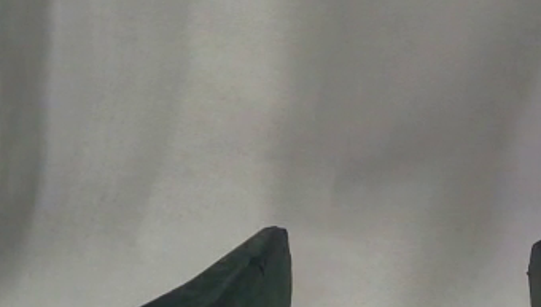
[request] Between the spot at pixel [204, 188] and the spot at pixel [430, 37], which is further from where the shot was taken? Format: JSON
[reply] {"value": "spot at pixel [204, 188]"}
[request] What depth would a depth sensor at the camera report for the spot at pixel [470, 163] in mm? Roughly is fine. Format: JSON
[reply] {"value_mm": 159}
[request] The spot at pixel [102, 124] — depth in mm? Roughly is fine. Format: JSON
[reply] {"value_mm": 176}
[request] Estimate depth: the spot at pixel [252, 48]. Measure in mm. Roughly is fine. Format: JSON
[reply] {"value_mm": 162}
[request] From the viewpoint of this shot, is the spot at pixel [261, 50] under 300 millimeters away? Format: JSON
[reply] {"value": true}
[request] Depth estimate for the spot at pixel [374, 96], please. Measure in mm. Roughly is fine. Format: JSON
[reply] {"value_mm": 159}
